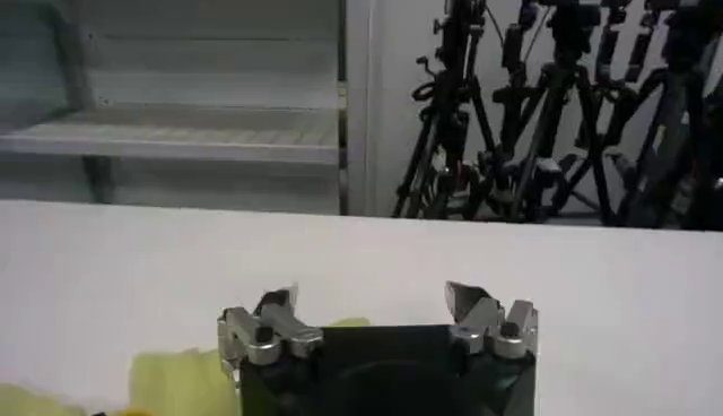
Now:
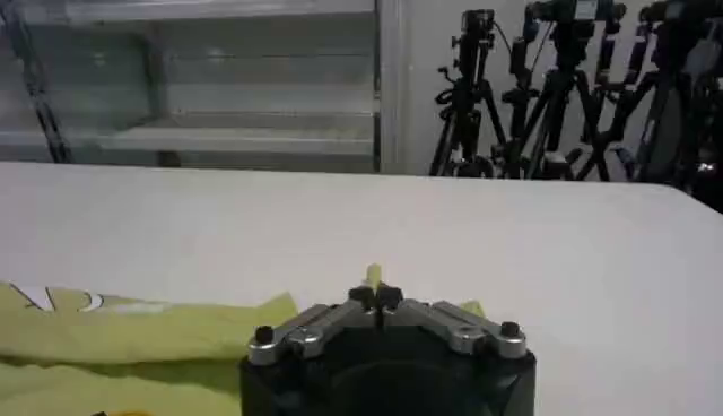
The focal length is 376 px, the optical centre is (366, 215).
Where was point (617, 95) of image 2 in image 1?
[616, 94]
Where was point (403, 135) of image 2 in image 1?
[375, 133]
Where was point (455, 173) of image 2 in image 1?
[436, 183]
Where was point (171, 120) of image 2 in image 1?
[94, 113]
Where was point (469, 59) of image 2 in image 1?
[454, 48]
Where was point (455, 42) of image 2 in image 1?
[438, 26]
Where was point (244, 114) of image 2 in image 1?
[186, 108]
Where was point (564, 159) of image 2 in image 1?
[557, 167]
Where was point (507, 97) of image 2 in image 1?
[499, 96]
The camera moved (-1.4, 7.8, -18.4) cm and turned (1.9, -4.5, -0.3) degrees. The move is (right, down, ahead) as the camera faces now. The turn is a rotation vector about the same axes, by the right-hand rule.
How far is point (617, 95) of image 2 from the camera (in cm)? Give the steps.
Same point in image 1: (616, 94)
Lens distortion: small
With the camera's turn undone = (616, 94) rotated by (-1.9, 4.5, 0.3) degrees = (659, 102)
Shift in x = 659 - 617 = 42 px
Pixels from centre = 659 - 366 = 293 px
Depth = (focal length · move right - pixels from centre · move ahead) / shift = (376 · (-1.4) - 293 · (-18.4)) / 42 = (-526.4 - (-5391.2)) / 42 = 4864.8 / 42 = 115.8 cm
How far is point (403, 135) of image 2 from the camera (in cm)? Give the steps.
Same point in image 1: (375, 133)
Lens distortion: small
With the camera's turn undone = (375, 133) rotated by (-1.9, 4.5, 0.3) degrees = (405, 146)
Shift in y = 146 - 135 = 11 px
Pixels from centre = 146 - 215 = -69 px
Depth = (focal length · move down - pixels from centre · move ahead) / shift = (376 · 7.8 - (-69) · (-18.4)) / 11 = (2932.8 - 1269.6) / 11 = 1663.2 / 11 = 151.2 cm
